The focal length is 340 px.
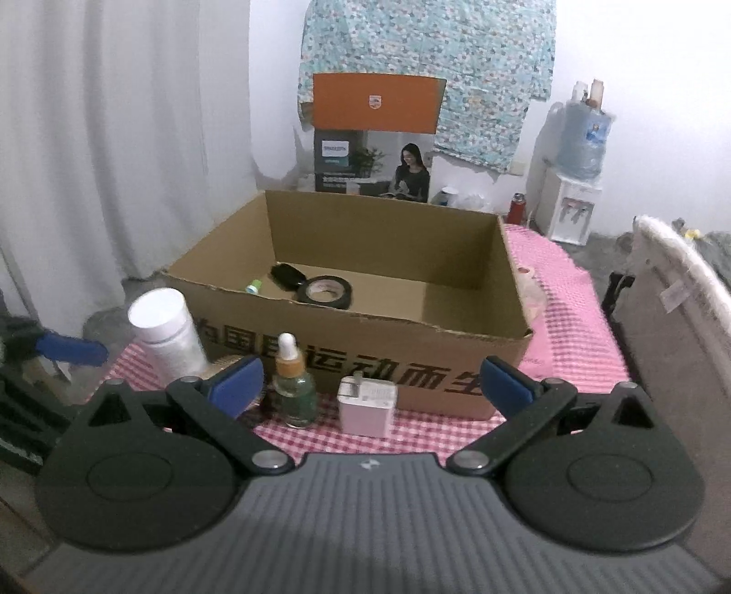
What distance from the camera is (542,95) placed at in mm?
1437

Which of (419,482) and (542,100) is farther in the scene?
(542,100)

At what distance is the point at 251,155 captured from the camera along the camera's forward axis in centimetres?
135.8

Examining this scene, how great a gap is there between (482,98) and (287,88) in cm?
101.1

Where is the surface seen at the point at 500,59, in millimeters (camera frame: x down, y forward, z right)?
(-1137, 1389, 663)

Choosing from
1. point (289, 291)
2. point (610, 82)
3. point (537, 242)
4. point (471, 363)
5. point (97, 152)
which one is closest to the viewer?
point (471, 363)

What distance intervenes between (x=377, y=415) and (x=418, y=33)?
5.960ft

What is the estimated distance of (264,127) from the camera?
1409mm

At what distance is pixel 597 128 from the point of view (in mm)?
1259

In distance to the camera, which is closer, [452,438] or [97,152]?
[452,438]

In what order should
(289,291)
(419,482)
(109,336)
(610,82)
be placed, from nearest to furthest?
(419,482), (289,291), (109,336), (610,82)

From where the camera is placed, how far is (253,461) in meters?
0.06

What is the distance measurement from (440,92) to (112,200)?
3.960ft

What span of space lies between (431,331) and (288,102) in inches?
68.05

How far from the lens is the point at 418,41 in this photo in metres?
1.43

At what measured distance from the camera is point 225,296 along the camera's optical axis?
0.25 meters

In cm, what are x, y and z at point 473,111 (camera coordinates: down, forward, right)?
(-89.2, 157.8, 53.4)

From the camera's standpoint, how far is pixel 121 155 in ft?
2.97

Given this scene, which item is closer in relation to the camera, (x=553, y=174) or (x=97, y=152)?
(x=97, y=152)

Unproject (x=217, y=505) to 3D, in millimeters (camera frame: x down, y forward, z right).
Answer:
(36, 42, -25)

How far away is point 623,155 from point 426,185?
4.265 feet

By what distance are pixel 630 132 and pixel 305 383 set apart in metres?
2.09

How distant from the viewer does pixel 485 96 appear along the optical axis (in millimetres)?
1519
